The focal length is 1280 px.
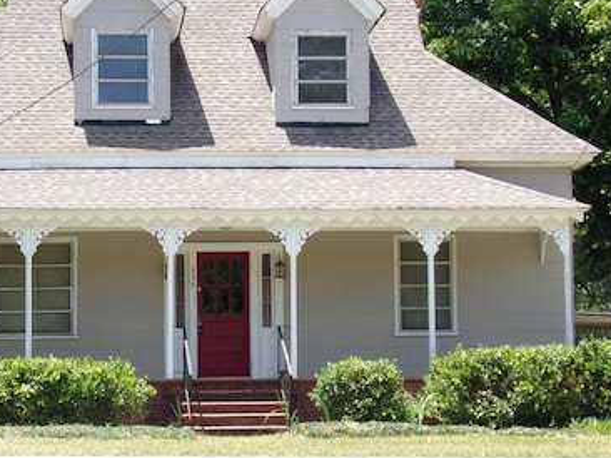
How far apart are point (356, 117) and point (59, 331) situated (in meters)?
6.13

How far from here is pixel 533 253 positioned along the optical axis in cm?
2126

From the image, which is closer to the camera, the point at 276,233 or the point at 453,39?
the point at 276,233

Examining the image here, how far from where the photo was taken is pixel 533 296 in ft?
69.6

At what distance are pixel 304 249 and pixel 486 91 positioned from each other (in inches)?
183

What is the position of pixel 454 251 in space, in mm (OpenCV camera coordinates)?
(2452, 375, 21188)

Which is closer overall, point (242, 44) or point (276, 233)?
point (276, 233)

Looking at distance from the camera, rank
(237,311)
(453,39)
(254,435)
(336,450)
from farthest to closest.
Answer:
1. (453,39)
2. (237,311)
3. (254,435)
4. (336,450)

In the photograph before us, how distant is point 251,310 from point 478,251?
387 centimetres

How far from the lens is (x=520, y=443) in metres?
15.3

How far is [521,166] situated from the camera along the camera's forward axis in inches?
852

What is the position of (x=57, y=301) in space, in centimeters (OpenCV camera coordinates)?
(-403, 118, 2056)

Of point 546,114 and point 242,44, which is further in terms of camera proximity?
point 546,114

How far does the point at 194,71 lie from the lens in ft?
73.8

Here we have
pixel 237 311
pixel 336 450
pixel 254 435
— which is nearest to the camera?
pixel 336 450

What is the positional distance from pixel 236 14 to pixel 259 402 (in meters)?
8.20

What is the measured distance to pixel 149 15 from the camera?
21362 mm

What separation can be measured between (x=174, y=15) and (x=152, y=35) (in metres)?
0.57

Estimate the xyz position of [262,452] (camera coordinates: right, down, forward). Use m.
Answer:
(-0.48, 2.51, 14.30)

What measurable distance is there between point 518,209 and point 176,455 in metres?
7.50

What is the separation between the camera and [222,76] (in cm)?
2241

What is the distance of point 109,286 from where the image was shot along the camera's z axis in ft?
67.1

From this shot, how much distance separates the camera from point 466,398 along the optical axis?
1735 centimetres
